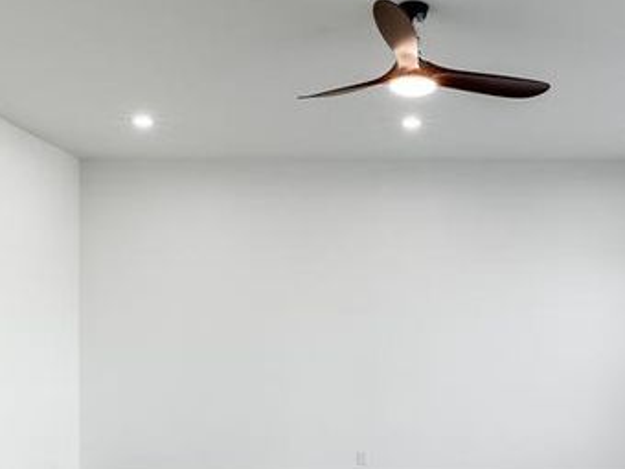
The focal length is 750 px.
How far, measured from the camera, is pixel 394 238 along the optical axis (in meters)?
6.10

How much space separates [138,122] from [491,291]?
2.87 metres

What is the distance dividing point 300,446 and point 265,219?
185 centimetres

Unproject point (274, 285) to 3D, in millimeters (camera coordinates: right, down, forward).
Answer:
(-278, 443, 6190)

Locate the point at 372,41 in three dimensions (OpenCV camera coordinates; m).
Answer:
(0.31, -0.89, 3.73)

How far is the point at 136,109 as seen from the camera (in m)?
5.06

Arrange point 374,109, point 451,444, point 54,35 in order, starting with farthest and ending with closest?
point 451,444 → point 374,109 → point 54,35

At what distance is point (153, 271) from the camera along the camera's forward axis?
6.33 meters

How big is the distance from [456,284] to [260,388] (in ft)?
5.93

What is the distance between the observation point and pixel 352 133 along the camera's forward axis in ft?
17.6

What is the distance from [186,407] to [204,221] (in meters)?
1.51

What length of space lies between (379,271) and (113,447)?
2.60 metres

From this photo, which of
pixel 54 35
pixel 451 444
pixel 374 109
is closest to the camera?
pixel 54 35

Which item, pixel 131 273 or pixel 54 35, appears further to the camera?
pixel 131 273

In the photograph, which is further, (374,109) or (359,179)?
(359,179)

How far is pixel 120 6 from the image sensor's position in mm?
3539

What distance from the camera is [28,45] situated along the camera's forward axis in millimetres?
4045

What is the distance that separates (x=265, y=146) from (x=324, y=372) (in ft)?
5.92

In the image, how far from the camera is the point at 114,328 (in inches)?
249

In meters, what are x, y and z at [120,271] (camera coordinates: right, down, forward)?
(-1.50, 0.34, 6.37)

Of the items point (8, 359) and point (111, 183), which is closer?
point (8, 359)

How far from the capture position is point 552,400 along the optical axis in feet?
18.8

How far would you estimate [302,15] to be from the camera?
3493 millimetres
